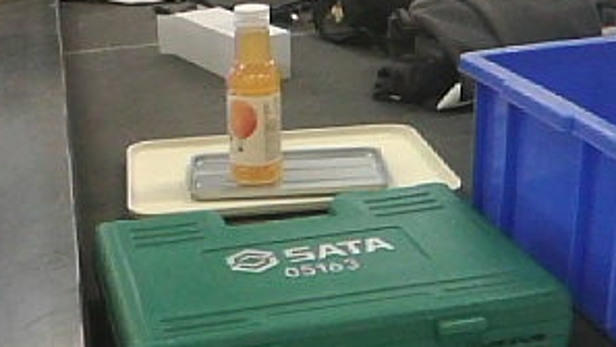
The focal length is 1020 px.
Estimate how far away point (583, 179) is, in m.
0.818
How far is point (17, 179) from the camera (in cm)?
116.7
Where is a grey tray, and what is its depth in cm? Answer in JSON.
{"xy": [278, 177], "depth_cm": 118.6}
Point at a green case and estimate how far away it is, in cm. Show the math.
Pixel: (330, 298)
Edges: (115, 332), (537, 265)
Size in pixels = sqrt((537 - 115)^2 + (332 - 265)^2) = 427 px
Actual size: about 33.0 cm
Distance = focal length * actual size / size in pixels = 1020 * 33.0 / 427 = 78.8 cm
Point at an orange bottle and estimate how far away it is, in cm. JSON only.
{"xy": [252, 69], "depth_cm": 113.5}
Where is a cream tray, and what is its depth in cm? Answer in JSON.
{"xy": [413, 163], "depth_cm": 122.4}
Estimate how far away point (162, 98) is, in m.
1.589
